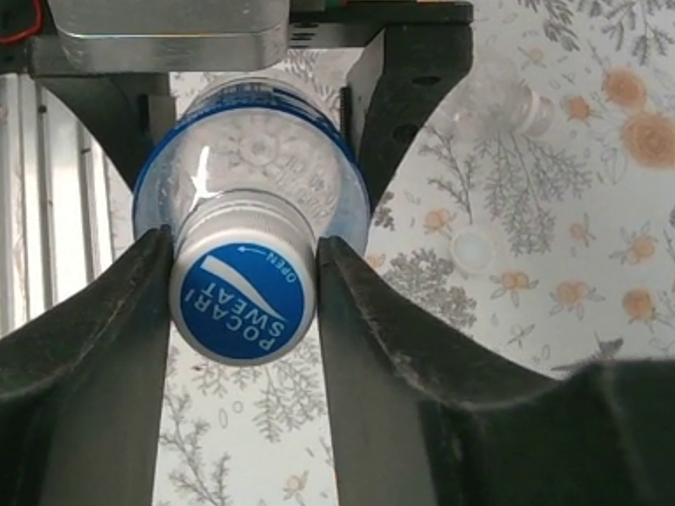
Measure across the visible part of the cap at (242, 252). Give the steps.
Real size ~ 3.6 cm
Opposite edges: (242, 191), (242, 365)
Apparent size = 365 - 191 = 174 px
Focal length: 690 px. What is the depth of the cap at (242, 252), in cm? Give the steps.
Depth = focal length * real size / apparent size = 690 * 3.6 / 174 = 14.3 cm
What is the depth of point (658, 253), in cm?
44.7
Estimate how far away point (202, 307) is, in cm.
13.8
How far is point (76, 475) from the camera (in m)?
0.067
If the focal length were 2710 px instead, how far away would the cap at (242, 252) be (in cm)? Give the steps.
Depth = focal length * real size / apparent size = 2710 * 3.6 / 174 = 56.1 cm
